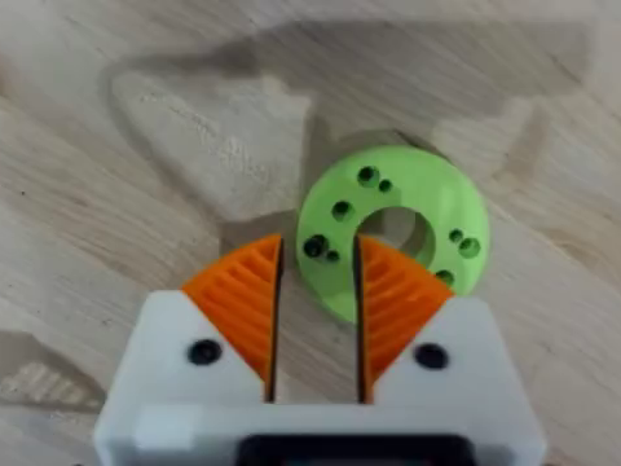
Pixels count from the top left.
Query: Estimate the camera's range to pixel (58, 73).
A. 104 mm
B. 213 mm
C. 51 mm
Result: B.
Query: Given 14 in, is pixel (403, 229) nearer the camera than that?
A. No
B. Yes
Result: B.
